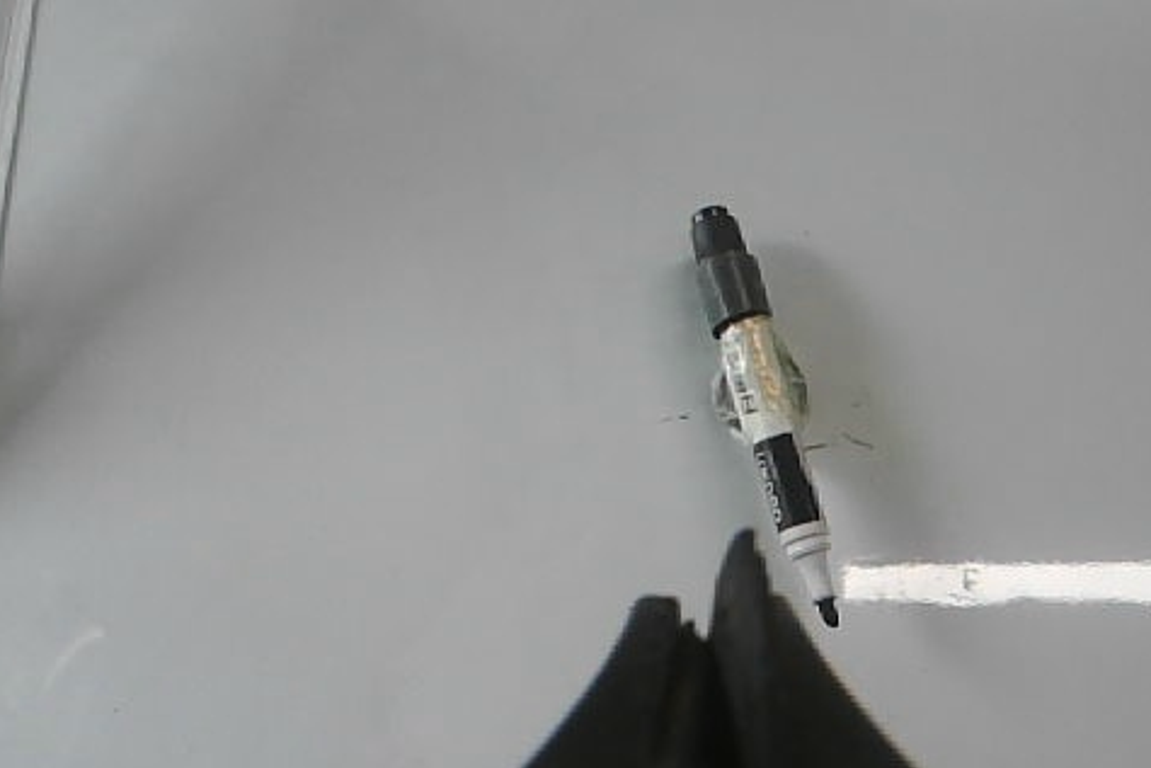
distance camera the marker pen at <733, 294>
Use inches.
Roughly 14.4 inches from the viewpoint.
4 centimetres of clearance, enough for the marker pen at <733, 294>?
yes
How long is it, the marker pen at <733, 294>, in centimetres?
Looks like 13.4 centimetres.
